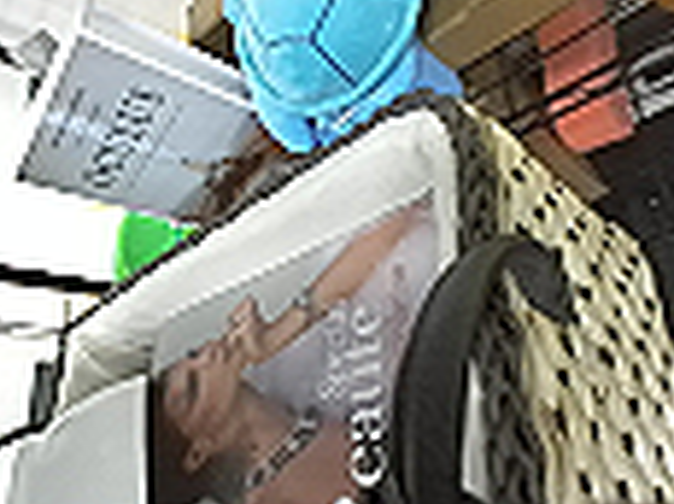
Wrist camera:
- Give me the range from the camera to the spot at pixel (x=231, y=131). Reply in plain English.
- It's 45.7 cm away.
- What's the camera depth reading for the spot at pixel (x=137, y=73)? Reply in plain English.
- The depth is 38.8 cm.
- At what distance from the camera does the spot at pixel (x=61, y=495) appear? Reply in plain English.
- Depth: 32.1 cm.
